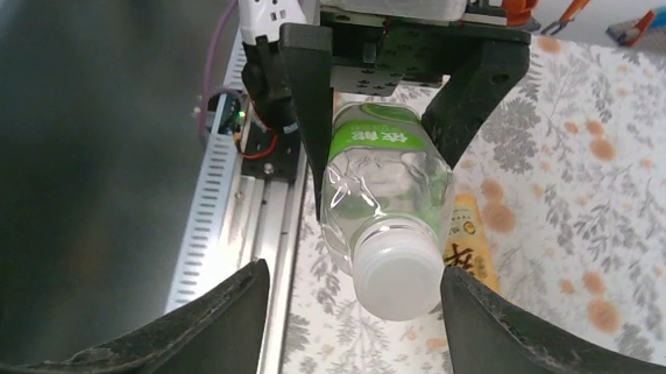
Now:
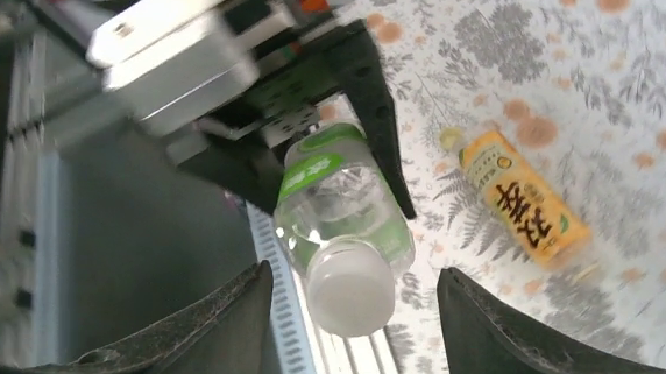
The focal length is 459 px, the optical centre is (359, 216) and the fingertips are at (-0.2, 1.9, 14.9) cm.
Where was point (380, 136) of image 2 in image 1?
[457, 142]
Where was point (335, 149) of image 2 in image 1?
[410, 131]
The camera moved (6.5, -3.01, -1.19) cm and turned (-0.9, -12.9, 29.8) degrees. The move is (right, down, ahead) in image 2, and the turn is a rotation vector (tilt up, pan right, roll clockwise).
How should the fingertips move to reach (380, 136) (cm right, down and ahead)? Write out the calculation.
Same point in image 1: (457, 142)
Lens distortion: small
With the camera's turn undone = (457, 142) rotated by (0.9, 12.9, -29.8) degrees = (511, 61)
Parallax in x = 511 - 380 = 131 px
Pixels from centre = 511 - 359 = 152 px
Depth = (focal length * move right - pixels from centre * move ahead) / parallax = (459 * 6.5 - 152 * (-1.19)) / 131 = (2983.5 - (-180.88)) / 131 = 3164.38 / 131 = 24.2 cm
Right of the camera = (x - centre x) * depth / focal length = (380 - 359) * 24.2 / 459 = 1.1 cm
Down from the camera = (y - centre y) * depth / focal length = (136 - 216) * 24.2 / 459 = -4.2 cm
Offset = (right, down, depth) - fingertips = (1.1, -4.2, 24.2) - (-0.2, 1.9, 14.9) = (1.3, -6.1, 9.3) cm
Would the fingertips close on that exact spot? no
